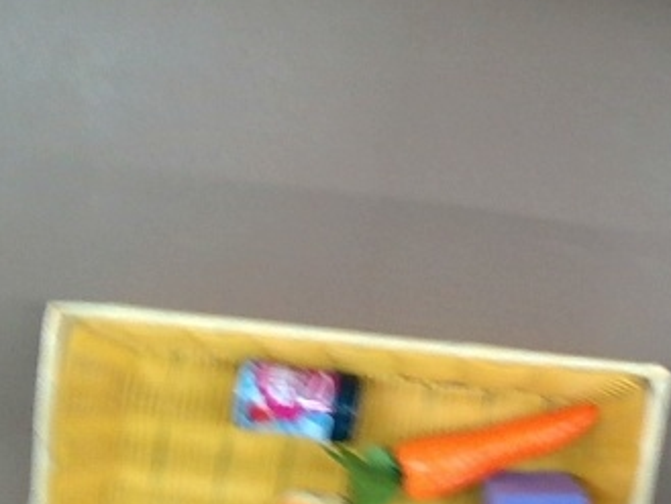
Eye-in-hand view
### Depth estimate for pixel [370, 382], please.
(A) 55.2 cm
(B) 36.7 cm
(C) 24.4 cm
(A)

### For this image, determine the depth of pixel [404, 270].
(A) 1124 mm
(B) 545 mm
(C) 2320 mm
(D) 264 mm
(B)

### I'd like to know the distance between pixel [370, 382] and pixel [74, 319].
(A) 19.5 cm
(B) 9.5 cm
(A)

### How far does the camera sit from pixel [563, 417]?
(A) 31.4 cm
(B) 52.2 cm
(B)

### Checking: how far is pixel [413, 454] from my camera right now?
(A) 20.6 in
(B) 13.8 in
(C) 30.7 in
(A)

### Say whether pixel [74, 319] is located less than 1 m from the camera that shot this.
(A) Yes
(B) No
(A)

